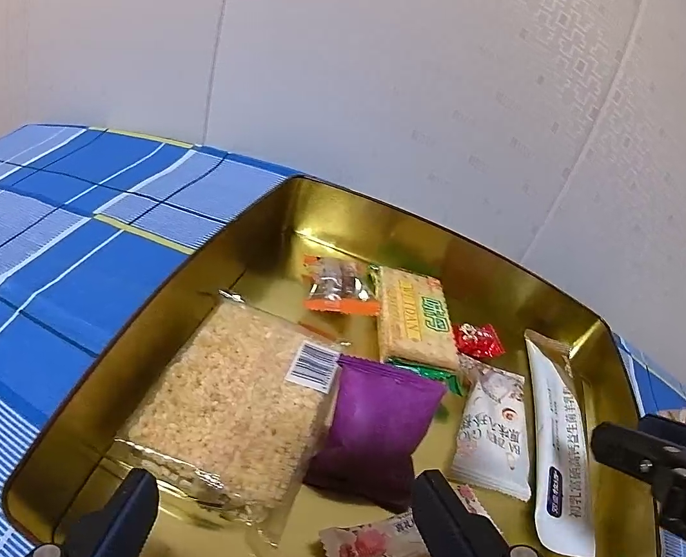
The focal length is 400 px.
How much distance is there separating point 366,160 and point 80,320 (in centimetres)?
31.7

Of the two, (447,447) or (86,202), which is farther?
(86,202)

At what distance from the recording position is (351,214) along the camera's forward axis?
293mm

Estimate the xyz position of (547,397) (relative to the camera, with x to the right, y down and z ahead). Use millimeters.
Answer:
(134, 68, 222)

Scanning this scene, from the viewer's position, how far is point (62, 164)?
0.332m

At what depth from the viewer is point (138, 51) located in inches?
14.99

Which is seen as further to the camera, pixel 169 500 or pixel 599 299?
pixel 599 299

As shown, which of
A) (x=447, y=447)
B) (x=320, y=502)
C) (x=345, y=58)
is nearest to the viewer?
(x=320, y=502)

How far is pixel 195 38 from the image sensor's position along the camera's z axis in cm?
36.7

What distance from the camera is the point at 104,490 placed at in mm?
123

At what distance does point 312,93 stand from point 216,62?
0.114m

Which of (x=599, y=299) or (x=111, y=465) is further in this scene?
(x=599, y=299)

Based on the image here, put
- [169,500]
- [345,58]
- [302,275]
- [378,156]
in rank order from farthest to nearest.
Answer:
[378,156] > [345,58] > [302,275] > [169,500]

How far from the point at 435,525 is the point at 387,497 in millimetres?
80

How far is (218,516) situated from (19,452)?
3.90 inches

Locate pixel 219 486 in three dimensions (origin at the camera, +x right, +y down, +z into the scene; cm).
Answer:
(-4.5, 7.6, 12.6)

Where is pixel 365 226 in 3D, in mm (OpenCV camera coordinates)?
(17, -39, 295)

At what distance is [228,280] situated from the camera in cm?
23.2

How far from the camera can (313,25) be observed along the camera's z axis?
343 millimetres

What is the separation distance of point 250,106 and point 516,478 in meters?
0.418

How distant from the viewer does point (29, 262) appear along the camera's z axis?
0.700ft

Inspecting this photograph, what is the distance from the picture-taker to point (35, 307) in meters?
0.186

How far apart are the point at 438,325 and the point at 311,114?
27.1 centimetres
